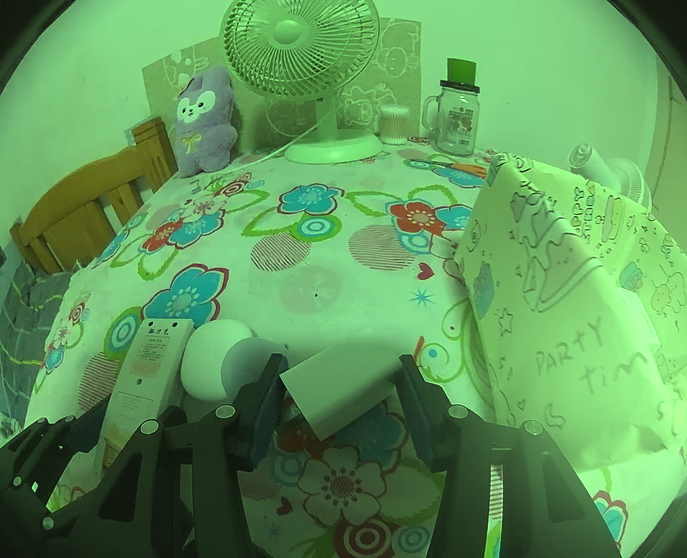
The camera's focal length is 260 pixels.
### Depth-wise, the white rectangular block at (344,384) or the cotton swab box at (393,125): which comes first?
white rectangular block

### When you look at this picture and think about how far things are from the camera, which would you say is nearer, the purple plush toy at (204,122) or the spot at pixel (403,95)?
purple plush toy at (204,122)

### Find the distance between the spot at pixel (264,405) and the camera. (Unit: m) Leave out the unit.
0.081

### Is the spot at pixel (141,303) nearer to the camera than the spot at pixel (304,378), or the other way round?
spot at pixel (304,378)

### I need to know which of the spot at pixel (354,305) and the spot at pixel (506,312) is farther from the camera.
spot at pixel (354,305)

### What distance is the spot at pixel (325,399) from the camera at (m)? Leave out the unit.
0.094

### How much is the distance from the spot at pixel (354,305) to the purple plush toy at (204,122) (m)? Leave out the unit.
0.437

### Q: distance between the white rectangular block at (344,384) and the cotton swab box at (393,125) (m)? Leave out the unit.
0.477

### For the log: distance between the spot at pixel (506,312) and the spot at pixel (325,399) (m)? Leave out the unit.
0.093

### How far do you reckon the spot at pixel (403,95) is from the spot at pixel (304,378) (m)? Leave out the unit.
0.569

